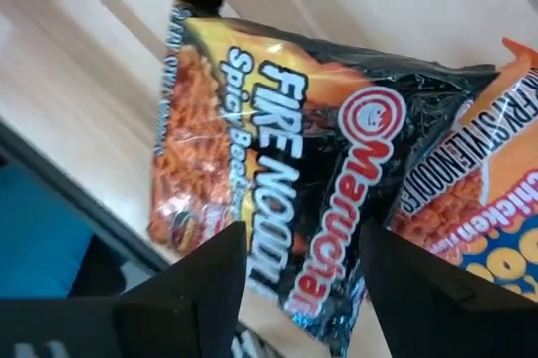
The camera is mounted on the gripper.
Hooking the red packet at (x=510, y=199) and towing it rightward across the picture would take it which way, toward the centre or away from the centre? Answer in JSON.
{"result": "away from the centre"}
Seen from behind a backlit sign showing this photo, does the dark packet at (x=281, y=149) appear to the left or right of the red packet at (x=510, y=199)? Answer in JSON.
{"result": "right"}
